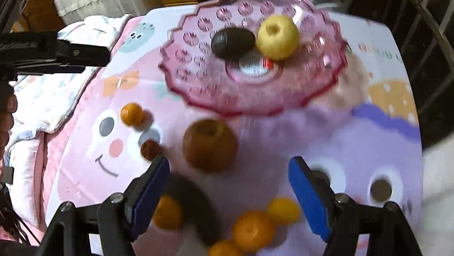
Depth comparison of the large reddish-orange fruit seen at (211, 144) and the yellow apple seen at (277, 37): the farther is the yellow apple.
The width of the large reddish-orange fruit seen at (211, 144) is 61mm.
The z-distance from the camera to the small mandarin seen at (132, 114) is 271mm.
